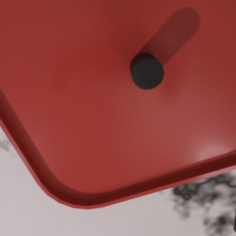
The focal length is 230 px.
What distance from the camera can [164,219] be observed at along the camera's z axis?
0.203 metres

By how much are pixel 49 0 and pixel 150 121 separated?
10.1 centimetres

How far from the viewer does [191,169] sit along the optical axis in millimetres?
179

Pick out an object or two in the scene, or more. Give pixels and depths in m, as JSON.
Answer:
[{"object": "tray", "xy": [83, 49], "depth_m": 0.144}, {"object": "cap", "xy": [146, 71], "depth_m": 0.127}]

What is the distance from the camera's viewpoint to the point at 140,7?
5.32 inches

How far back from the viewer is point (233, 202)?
194 mm

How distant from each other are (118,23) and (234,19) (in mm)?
66

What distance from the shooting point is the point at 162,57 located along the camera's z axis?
147 mm

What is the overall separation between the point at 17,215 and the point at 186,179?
14.9cm

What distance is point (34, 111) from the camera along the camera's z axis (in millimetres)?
161

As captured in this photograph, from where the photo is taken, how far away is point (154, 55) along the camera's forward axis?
14.6cm

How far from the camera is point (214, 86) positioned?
0.506 ft

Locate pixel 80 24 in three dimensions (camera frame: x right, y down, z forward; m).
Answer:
(-0.023, -0.057, 0.138)

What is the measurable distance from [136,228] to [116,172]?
2.42 inches

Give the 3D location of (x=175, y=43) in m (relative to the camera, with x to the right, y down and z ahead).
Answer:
(0.034, -0.045, 0.143)
